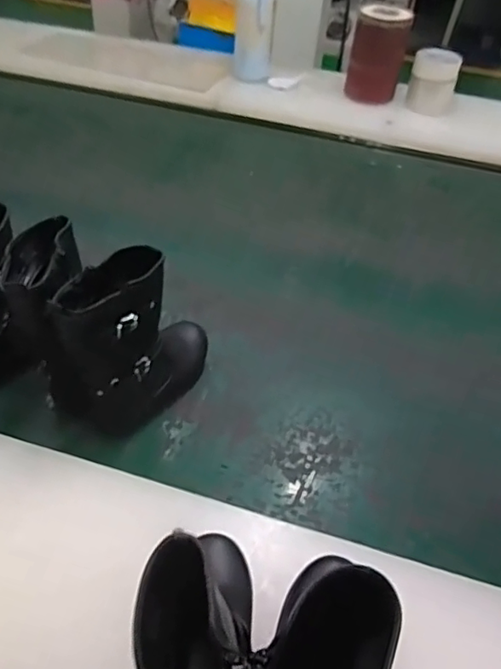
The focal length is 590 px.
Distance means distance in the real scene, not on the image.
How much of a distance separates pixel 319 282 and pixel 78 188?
0.432m

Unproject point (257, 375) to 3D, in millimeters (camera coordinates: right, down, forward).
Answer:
(8, 49, 693)

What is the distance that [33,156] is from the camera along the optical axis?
106.6 cm

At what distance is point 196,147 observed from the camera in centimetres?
111.8

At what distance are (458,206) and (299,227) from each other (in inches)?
11.37

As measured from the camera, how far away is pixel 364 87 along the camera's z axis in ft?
3.855

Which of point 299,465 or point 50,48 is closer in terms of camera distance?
point 299,465

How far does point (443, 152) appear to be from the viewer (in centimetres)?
115.4

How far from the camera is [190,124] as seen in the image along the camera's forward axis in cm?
120.2

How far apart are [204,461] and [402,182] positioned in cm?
70.0

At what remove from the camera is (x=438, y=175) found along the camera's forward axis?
3.569 feet

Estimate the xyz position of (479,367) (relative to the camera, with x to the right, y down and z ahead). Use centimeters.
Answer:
(28.9, 4.3, 74.9)

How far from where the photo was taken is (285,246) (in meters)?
0.901

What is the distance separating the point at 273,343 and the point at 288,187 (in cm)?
38.1

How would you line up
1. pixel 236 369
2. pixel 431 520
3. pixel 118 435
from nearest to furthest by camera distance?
pixel 431 520 < pixel 118 435 < pixel 236 369

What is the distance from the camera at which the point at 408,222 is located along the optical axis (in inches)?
38.67

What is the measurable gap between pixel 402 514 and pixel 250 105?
0.881 meters

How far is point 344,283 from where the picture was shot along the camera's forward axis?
847 mm

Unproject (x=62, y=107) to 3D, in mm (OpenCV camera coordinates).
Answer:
(-396, -476, 1254)

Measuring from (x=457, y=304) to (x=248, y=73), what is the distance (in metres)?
0.700

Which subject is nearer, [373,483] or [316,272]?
[373,483]

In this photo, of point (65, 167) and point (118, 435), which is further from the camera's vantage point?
point (65, 167)

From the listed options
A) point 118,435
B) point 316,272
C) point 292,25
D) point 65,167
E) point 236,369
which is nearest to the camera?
point 118,435
